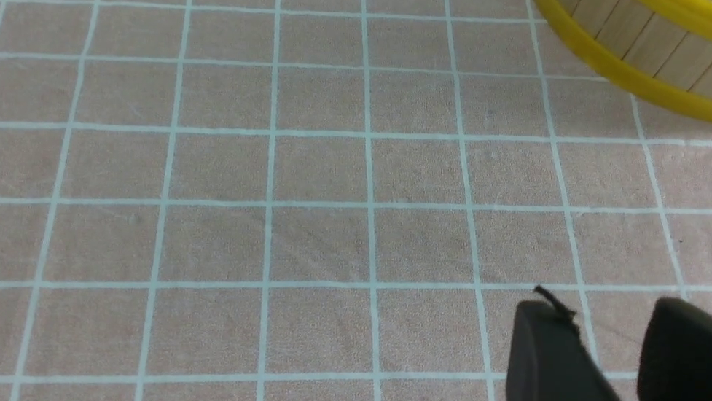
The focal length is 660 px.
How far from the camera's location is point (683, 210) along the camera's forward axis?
325mm

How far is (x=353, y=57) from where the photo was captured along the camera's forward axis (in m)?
0.35

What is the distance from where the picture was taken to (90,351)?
272mm

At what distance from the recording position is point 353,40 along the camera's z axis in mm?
356

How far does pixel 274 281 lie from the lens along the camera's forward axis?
0.956ft

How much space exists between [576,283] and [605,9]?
0.459ft

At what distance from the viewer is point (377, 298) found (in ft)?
0.96

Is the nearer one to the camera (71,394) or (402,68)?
(71,394)

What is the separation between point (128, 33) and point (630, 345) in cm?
28.9

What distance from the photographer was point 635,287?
11.99 inches

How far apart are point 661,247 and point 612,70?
99 mm

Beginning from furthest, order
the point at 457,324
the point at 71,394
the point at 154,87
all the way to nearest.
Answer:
the point at 154,87, the point at 457,324, the point at 71,394

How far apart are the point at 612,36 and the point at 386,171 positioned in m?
0.14

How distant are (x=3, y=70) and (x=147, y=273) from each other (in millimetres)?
136

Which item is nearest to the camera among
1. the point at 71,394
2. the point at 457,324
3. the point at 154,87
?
the point at 71,394

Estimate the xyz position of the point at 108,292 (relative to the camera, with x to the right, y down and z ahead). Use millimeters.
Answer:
(-106, 40, 283)

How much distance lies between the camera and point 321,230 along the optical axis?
0.30 m

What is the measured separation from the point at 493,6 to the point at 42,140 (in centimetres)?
25.0

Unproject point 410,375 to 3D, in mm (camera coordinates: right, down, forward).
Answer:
(23, 73, 278)

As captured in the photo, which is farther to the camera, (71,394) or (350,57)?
(350,57)

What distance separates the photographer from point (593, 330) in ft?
0.96

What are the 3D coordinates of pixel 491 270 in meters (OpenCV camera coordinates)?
(0.062, 0.032, 0.302)

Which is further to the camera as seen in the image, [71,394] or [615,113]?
[615,113]
